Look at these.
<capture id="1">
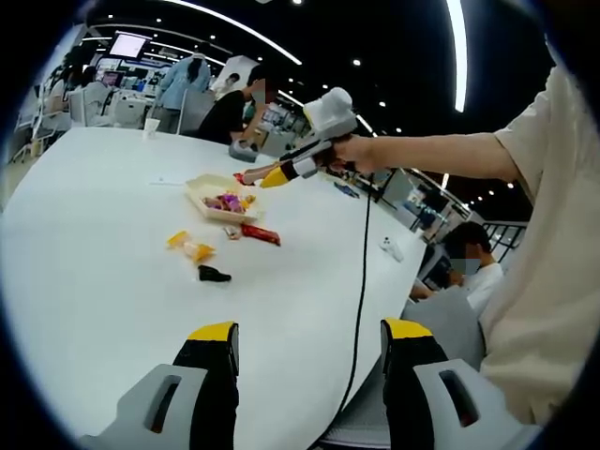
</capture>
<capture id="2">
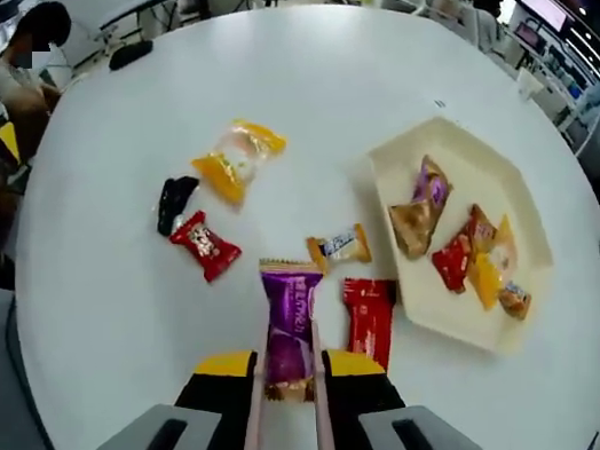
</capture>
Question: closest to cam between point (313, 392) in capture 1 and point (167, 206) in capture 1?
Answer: Point (313, 392) in capture 1, I think.

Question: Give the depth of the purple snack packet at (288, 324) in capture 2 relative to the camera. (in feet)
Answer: About 0.4 feet from the camera.

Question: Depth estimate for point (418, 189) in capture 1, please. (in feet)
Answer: About 14.8 feet.

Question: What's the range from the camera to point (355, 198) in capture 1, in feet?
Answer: Depth: 5.0 feet.

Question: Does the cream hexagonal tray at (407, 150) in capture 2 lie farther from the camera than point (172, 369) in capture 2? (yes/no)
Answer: yes

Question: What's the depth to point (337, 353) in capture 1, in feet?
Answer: Close to 0.9 feet.

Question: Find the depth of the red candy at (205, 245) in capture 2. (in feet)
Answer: Close to 0.5 feet.

